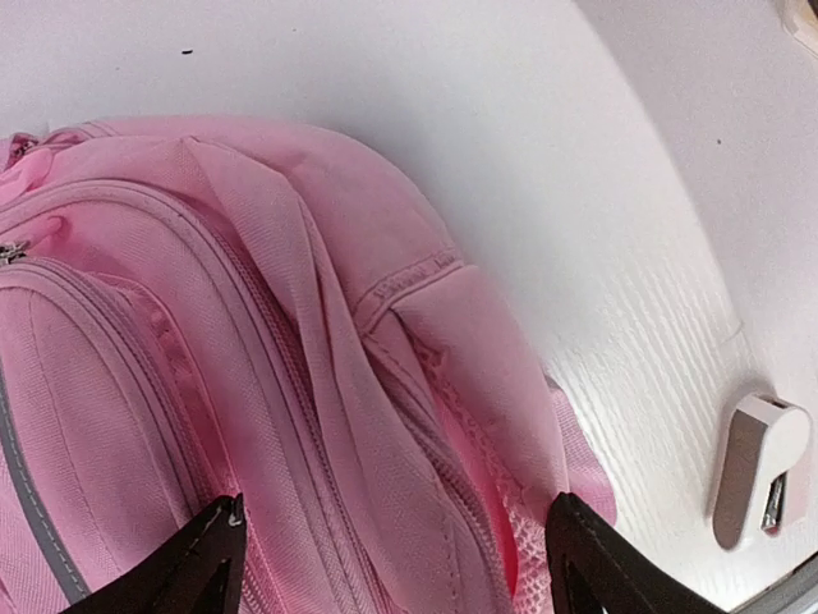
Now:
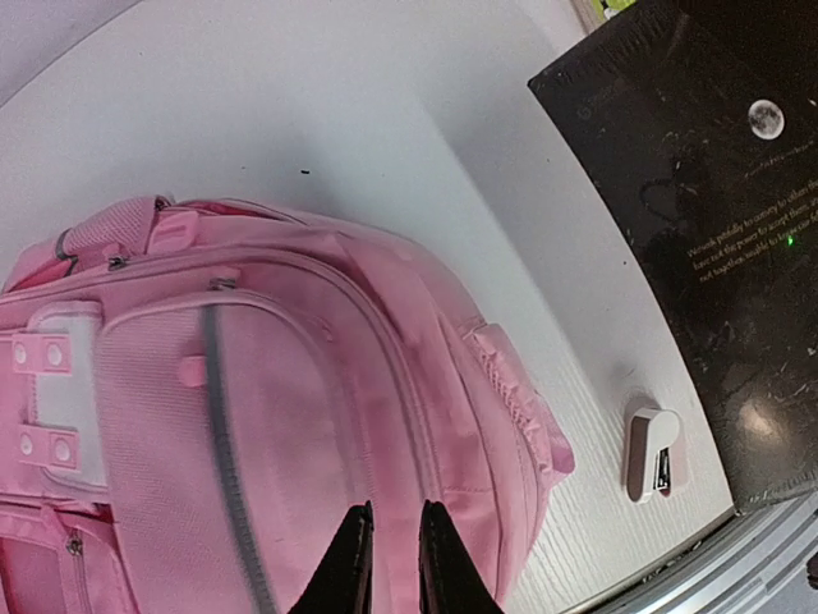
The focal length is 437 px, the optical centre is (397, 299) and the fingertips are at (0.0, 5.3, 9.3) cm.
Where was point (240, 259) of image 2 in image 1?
[64, 202]
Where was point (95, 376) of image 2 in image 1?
out of view
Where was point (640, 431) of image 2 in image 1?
[749, 443]
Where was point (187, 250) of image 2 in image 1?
[15, 200]
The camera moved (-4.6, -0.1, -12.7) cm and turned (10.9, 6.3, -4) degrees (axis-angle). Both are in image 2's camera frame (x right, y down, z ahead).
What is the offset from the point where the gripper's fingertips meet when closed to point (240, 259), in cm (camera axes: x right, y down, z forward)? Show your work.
In image 1: (64, 202)
Lens distortion: too large to triangulate
Depth by eye ≈ 23.4 cm
Right of the camera ≈ -8.8 cm
Down from the camera ≈ -2.3 cm
Offset = (right, down, depth) − fingertips = (-8.8, -2.3, 23.4) − (0.0, 5.3, 9.3) = (-8.8, -7.6, 14.1) cm
If I closed now, would that point be between the fingertips? no
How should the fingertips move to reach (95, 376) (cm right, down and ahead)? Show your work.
In image 1: out of view, so can't triangulate
Depth by eye ≈ 20.9 cm
Right of the camera ≈ -17.6 cm
Down from the camera ≈ 4.5 cm
Offset = (right, down, depth) − fingertips = (-17.6, 4.5, 20.9) − (0.0, 5.3, 9.3) = (-17.6, -0.8, 11.6) cm
If I closed now, would that point be between the fingertips? no
